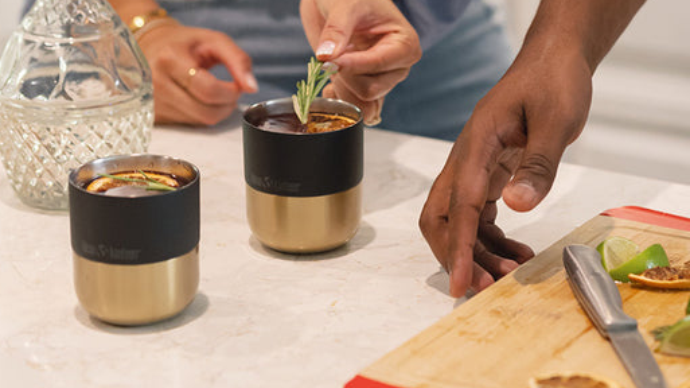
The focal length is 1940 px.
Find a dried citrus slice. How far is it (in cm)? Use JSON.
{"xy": [572, 387], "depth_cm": 111.3}
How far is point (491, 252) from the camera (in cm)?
134.0
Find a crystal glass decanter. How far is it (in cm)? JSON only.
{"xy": [69, 47], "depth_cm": 142.8}
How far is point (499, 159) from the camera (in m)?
1.333
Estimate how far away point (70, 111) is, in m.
1.419
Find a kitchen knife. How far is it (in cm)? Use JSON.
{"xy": [616, 325], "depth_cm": 117.2}
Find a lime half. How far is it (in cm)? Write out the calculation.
Position in the image: (640, 263)
Opposite edges: (612, 276), (665, 251)
Span in pixels = sqrt((665 - 612)**2 + (276 - 251)**2) = 59 px
Actual span ~ 3.8 cm
Distance from the camera = focal length * actual span / span in pixels = 1940 * 3.8 / 59 = 124.9 cm
